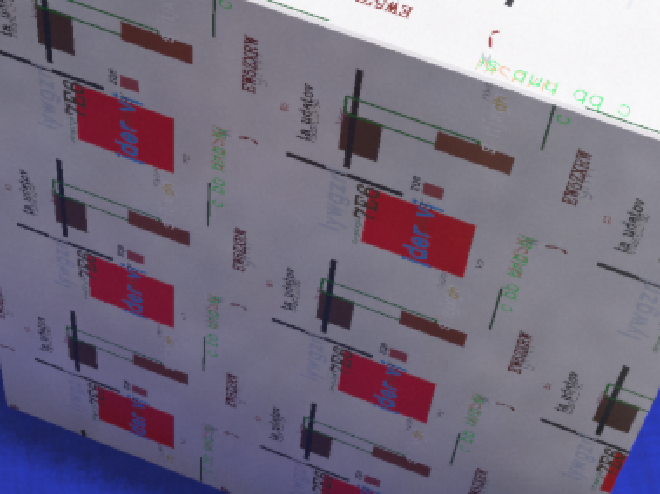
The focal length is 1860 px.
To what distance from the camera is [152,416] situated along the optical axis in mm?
612

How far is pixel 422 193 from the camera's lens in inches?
17.96

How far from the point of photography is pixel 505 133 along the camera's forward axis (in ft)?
1.397

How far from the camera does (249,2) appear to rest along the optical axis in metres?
0.422

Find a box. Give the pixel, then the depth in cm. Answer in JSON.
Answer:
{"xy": [356, 193], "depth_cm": 46.7}

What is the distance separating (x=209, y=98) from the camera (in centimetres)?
45.7

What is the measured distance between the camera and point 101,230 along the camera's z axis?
0.527 m

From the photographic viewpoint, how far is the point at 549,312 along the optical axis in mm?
476

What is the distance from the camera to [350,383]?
0.544 meters
